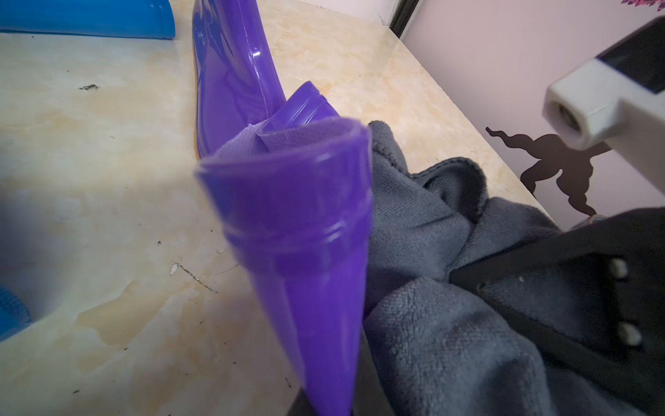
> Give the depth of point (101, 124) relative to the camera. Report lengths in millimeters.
191 mm
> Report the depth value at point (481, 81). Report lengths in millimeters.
525 mm
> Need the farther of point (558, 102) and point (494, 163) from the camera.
point (494, 163)
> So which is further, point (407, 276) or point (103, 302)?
point (103, 302)
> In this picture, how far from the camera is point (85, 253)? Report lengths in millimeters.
144 mm
